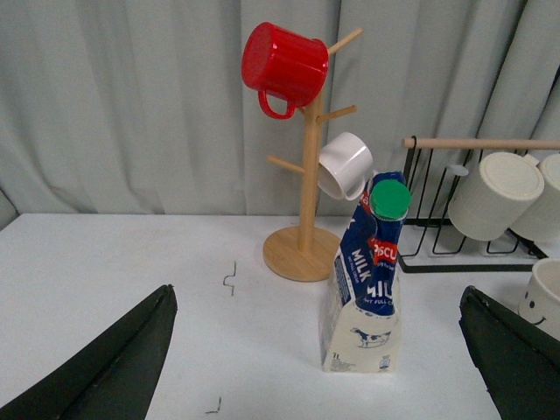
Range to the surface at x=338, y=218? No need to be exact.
Around 25 inches.
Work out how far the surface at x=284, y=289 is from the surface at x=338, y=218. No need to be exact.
Straight line: 8 inches.
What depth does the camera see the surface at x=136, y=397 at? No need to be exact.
About 3 inches from the camera.
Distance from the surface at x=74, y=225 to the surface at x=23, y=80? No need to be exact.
I'd say 9 inches.
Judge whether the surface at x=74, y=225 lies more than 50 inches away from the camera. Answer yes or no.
no
